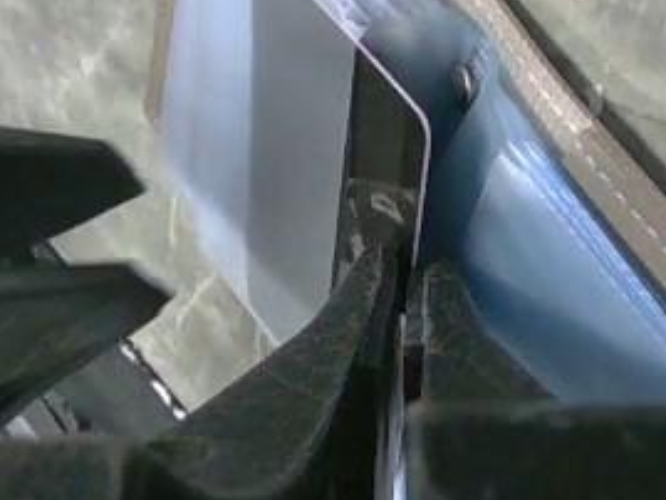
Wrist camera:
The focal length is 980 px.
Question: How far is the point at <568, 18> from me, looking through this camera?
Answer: approx. 0.125 m

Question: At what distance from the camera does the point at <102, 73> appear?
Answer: approx. 0.266 m

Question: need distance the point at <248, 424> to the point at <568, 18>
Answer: approx. 0.072 m

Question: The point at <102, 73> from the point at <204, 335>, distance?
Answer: approx. 0.075 m

